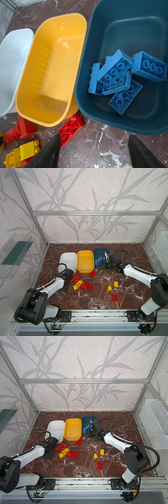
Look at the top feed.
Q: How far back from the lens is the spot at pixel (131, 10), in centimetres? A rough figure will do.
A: 21 cm.
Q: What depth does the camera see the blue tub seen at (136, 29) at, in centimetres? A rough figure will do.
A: 21 cm.
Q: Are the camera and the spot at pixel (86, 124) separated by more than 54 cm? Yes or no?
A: No.
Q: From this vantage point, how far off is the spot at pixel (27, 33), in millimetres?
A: 324 mm.
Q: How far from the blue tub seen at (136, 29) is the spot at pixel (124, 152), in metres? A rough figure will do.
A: 0.25 m.
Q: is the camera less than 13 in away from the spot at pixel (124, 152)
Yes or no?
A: Yes.
